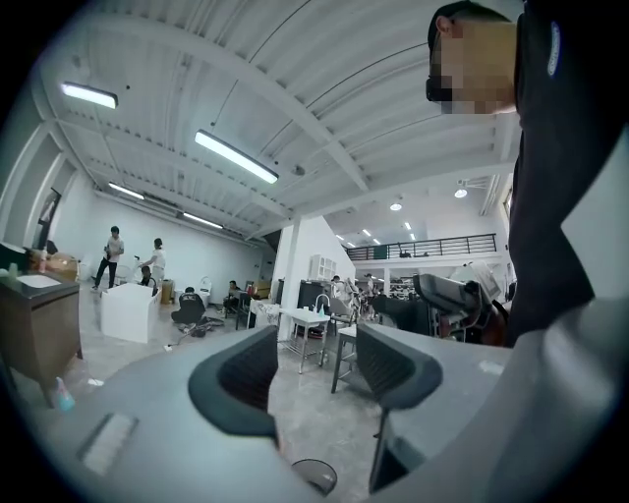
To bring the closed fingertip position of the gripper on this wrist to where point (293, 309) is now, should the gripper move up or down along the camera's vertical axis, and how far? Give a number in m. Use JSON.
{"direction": "down", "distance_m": 0.916}

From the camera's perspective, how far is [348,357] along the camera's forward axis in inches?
59.72

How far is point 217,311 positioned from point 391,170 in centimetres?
545.1

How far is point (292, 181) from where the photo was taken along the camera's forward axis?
7.790 ft

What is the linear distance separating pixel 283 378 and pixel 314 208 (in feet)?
9.184

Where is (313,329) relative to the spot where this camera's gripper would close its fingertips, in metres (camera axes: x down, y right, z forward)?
(1.331, -0.078, 2.398)

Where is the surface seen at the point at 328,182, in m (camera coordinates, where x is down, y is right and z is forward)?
(-1.173, 0.195, 2.296)

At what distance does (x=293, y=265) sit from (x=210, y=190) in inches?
99.26

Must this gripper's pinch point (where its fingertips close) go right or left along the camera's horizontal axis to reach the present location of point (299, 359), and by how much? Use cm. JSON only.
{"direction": "left", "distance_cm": 29.6}

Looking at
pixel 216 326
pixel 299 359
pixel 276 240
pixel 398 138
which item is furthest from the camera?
pixel 276 240

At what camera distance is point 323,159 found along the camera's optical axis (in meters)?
1.840

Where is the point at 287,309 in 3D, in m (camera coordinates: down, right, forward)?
(0.959, -0.496, 2.385)

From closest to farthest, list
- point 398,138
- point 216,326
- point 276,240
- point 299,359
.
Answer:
point 398,138 < point 299,359 < point 216,326 < point 276,240

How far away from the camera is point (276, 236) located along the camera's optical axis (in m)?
4.474

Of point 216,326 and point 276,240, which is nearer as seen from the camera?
point 216,326

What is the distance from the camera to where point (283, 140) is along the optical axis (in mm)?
1590

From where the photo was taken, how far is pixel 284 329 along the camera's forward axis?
2.507 m

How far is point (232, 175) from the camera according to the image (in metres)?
2.275

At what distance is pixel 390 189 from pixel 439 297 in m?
2.164

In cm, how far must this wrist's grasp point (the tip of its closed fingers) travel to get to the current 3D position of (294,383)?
204.2

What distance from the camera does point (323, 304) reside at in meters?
2.373

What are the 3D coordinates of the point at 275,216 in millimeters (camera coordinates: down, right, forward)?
(-965, -1081, 3747)

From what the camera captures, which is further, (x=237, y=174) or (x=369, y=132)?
(x=237, y=174)

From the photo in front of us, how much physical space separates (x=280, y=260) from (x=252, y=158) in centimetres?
251.0

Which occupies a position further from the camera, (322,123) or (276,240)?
(276,240)

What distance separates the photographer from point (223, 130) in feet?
4.523

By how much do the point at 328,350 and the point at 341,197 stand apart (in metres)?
2.452
